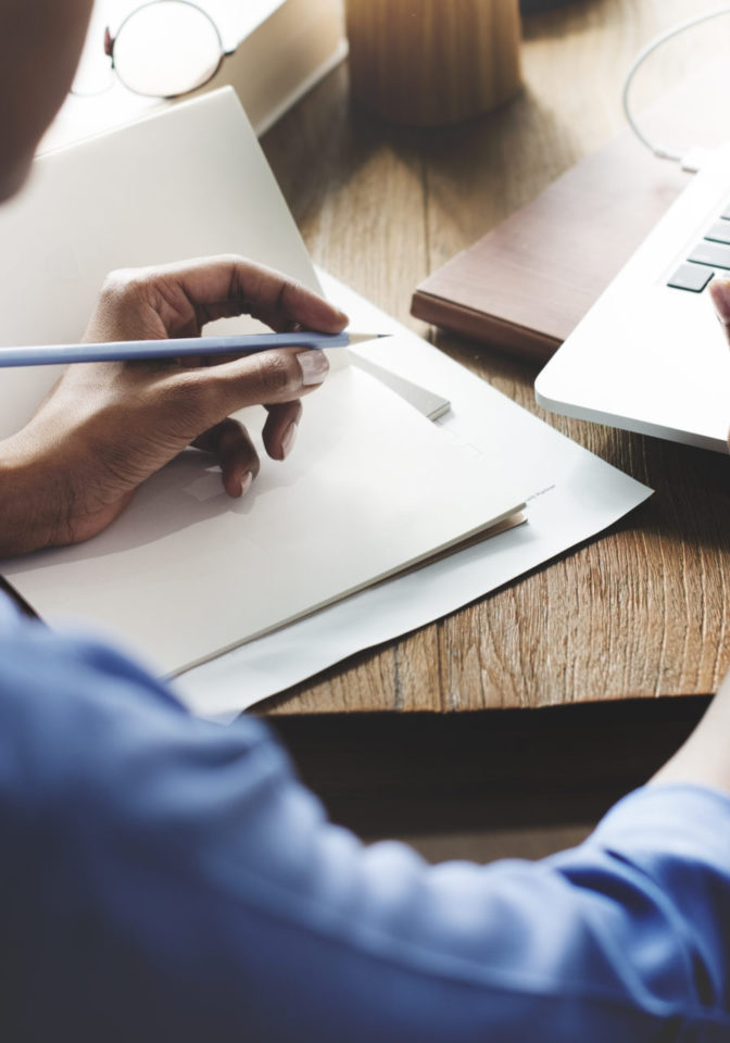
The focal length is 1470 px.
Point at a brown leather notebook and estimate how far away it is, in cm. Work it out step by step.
Pixel: (552, 252)
Edges: (452, 330), (674, 163)
Size in pixels = sqrt((674 - 452)**2 + (330 - 163)**2) = 278 px
Real size ~ 13.8 cm
Distance = focal length * real size / size in pixels = 1470 * 13.8 / 278 = 73.0 cm
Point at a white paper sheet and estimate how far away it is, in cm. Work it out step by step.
Pixel: (451, 578)
Edges: (216, 718), (545, 425)
Size in pixels = sqrt((545 - 216)**2 + (718 - 425)**2) = 441 px
Real size ~ 18.4 cm
Distance = focal length * real size / size in pixels = 1470 * 18.4 / 441 = 61.3 cm
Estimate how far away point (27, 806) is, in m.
0.368
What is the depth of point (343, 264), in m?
0.765
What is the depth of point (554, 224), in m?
0.750
